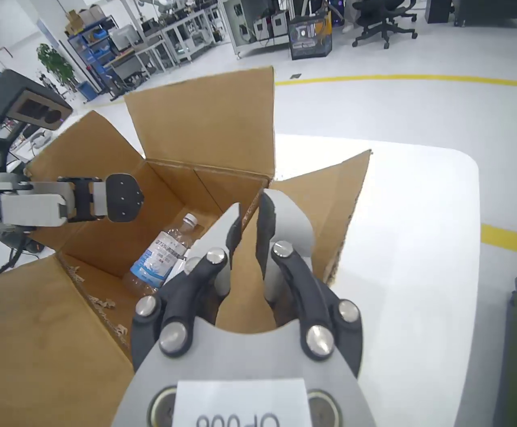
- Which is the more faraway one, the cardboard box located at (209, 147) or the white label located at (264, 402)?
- the cardboard box
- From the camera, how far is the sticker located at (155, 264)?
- 13.8 inches
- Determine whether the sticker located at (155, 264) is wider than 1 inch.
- yep
